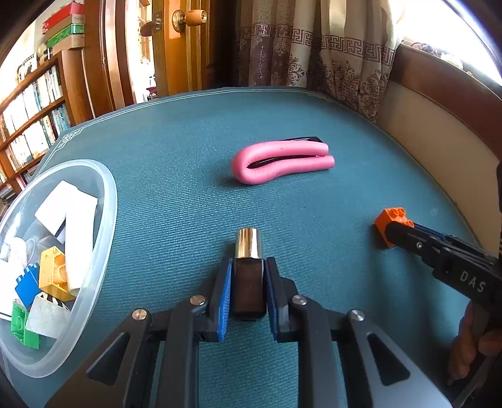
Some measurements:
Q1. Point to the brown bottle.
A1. column 248, row 287

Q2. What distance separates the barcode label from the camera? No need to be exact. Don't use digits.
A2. no barcode label in this image

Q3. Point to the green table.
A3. column 176, row 157

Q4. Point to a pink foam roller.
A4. column 282, row 160

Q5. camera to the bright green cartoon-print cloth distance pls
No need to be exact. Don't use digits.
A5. not visible

